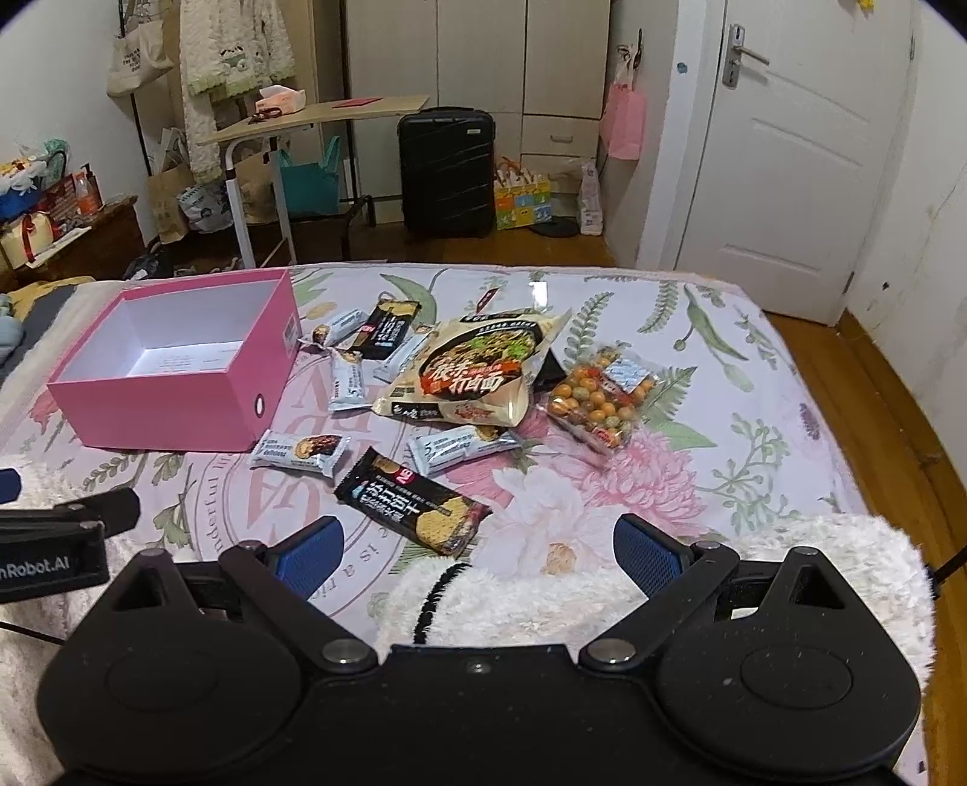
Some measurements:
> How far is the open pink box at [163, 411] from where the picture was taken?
38.3 cm
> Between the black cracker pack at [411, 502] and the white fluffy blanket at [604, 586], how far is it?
18.1 cm
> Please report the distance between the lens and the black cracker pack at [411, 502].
37.8 cm
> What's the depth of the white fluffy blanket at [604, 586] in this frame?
26.8 cm
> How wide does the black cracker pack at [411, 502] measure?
5.5 cm
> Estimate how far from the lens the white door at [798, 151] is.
100.1 cm
